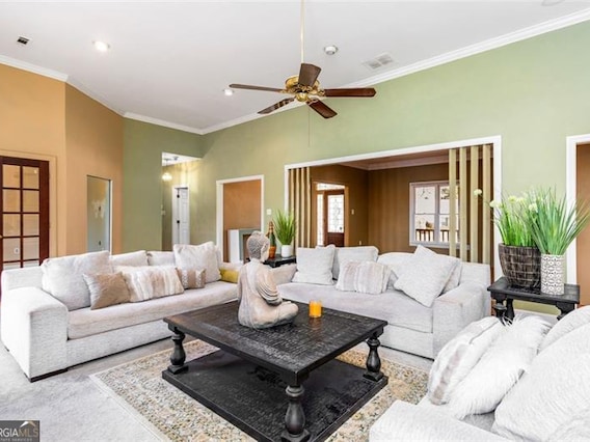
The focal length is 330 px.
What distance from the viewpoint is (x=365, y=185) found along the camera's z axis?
28.5 ft

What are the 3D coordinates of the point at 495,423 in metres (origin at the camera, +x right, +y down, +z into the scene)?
(0.70, 0.71, 1.11)

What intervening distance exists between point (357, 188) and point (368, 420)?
684 centimetres

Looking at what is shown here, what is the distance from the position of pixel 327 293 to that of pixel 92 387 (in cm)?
220

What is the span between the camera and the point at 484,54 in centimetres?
383

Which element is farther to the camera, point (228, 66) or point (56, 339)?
point (228, 66)

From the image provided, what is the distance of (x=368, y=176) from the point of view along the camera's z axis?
8.80m

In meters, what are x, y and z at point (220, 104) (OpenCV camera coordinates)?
(-1.34, -2.13, 6.01)

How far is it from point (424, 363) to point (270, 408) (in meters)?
1.43

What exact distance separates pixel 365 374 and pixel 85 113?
582 centimetres

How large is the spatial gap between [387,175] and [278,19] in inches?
229

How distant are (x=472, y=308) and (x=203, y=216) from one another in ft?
21.1

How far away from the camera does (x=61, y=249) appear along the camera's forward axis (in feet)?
16.6

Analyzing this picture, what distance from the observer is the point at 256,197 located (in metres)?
8.21

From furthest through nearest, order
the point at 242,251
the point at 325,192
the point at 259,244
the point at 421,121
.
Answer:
the point at 325,192 → the point at 242,251 → the point at 421,121 → the point at 259,244

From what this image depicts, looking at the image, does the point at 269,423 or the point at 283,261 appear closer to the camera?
the point at 269,423

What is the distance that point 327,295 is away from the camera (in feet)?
11.6

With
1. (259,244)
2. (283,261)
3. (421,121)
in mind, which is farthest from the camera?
(283,261)

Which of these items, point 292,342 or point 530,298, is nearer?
point 292,342

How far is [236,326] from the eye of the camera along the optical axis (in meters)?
2.38

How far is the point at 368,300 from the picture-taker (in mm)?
3258

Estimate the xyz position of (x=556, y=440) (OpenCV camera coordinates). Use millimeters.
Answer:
(769, 645, 932)

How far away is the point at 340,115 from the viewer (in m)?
5.17
